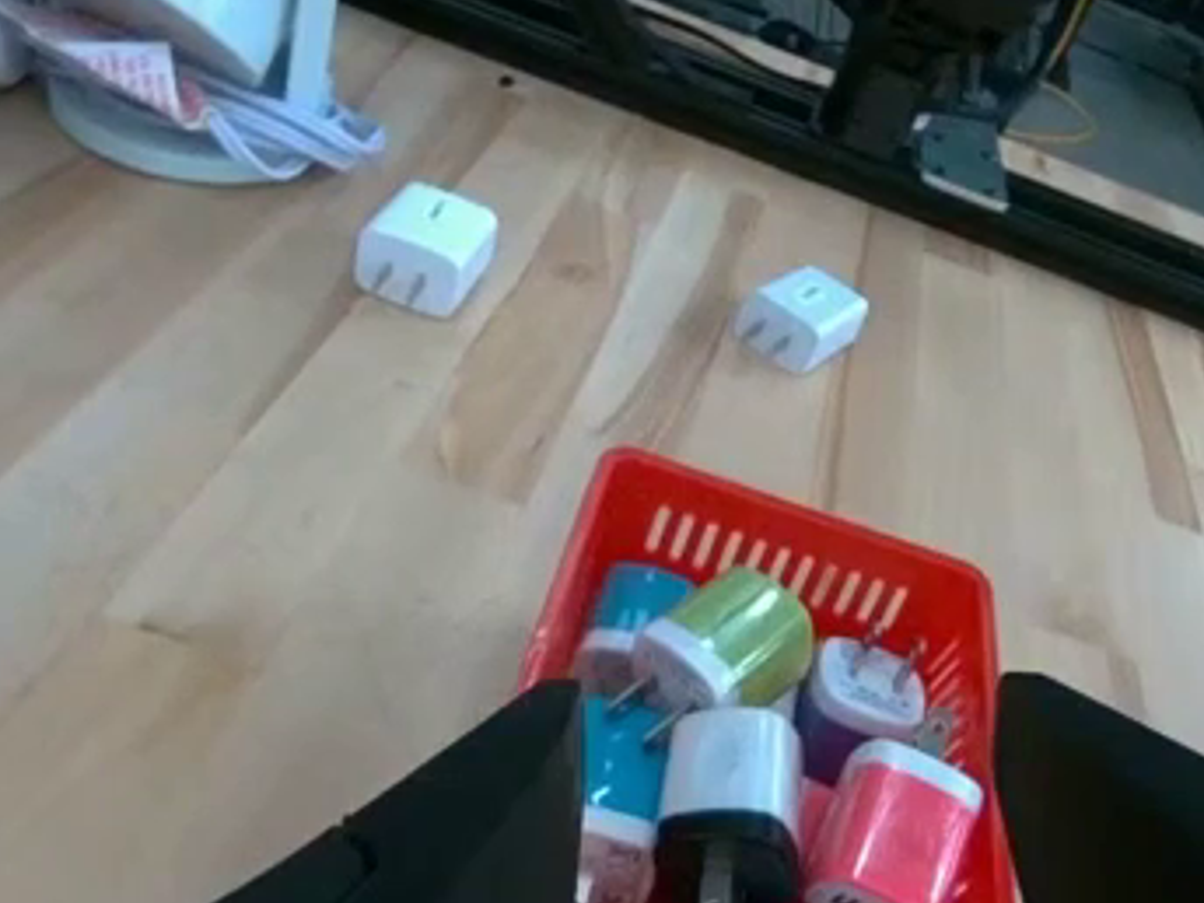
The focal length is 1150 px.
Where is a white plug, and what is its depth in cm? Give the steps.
Pixel: (428, 236)
Edges: (368, 225), (485, 272)
Apparent span = √((485 − 368)² + (272 − 225)²) = 126 px
Real span ≈ 4.4 cm
Distance = focal length × real span / apparent span = 1150 × 4.4 / 126 = 40.2 cm
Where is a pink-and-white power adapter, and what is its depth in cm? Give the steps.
Pixel: (904, 810)
Edges: (827, 815), (956, 871)
Apparent span = √((956 − 827)² + (871 − 815)²) = 141 px
Real span ≈ 2.9 cm
Distance = focal length × real span / apparent span = 1150 × 2.9 / 141 = 23.7 cm
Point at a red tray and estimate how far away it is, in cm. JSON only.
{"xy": [670, 516], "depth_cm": 31.3}
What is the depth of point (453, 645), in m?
0.32
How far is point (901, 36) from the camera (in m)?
0.57
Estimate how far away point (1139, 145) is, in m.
3.35
